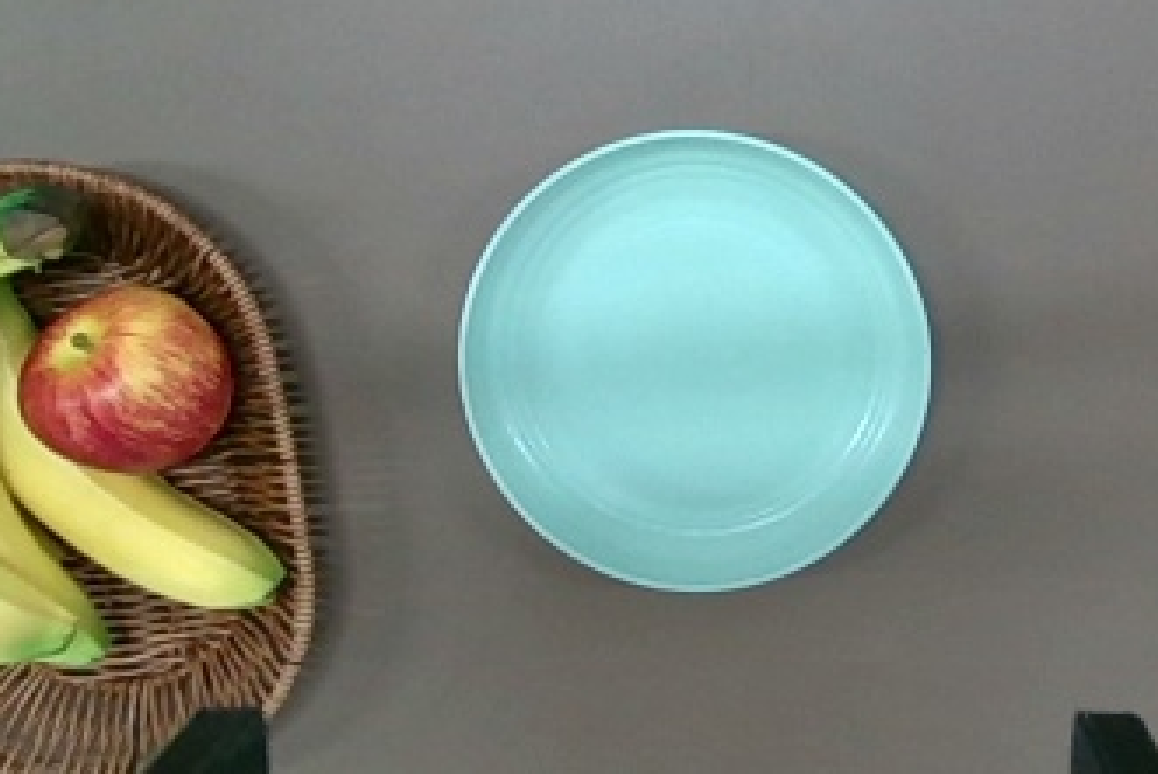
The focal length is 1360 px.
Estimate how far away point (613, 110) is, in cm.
57.9
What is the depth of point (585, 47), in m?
0.58
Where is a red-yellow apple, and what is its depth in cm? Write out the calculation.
Location: (124, 379)
Endpoints: (60, 314), (198, 453)
Size in pixels = sqrt((198 - 60)^2 + (453 - 314)^2) = 196 px
Actual size ≈ 7.7 cm
Distance = focal length * actual size / size in pixels = 1360 * 7.7 / 196 = 53.4 cm
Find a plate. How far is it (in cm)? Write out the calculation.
Location: (690, 358)
Endpoints: (460, 362), (932, 362)
Size in pixels = 932 - 460 = 472 px
Actual size ≈ 19.8 cm
Distance = focal length * actual size / size in pixels = 1360 * 19.8 / 472 = 57.1 cm
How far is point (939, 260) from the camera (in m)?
0.58
